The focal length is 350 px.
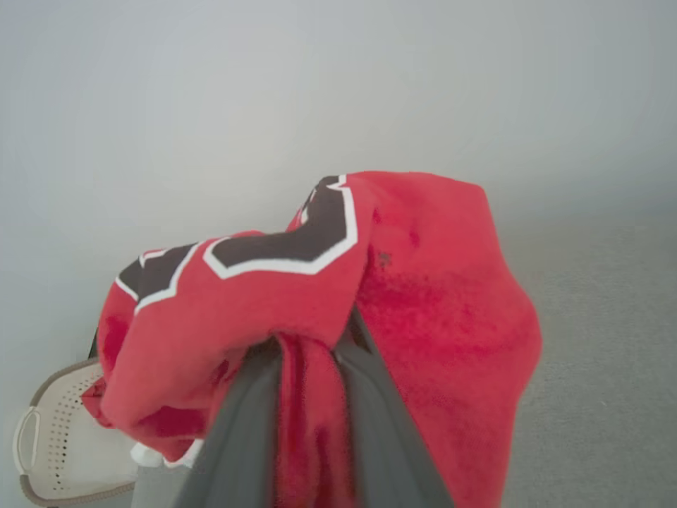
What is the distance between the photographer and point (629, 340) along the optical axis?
35.4 cm

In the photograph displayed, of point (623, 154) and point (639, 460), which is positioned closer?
point (639, 460)

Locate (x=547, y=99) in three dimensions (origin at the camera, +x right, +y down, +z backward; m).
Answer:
(0.261, -0.192, -0.432)

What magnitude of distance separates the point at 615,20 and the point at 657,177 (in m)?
0.34

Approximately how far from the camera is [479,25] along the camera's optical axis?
0.34m

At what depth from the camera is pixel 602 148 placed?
0.51 m

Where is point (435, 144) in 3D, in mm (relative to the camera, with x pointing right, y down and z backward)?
(130, -148, -468)

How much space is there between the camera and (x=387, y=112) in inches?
16.40

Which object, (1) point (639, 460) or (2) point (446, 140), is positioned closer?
(1) point (639, 460)

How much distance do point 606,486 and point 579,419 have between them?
5.3 cm

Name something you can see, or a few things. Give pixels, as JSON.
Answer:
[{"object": "garment", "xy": [439, 282]}]

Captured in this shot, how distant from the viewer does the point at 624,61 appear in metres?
0.40

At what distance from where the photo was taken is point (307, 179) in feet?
1.62

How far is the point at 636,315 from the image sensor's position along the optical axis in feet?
1.21

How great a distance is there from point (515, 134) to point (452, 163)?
0.09 meters

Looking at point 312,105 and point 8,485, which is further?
point 8,485

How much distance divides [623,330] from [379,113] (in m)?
0.35

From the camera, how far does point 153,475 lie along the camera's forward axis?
0.36m
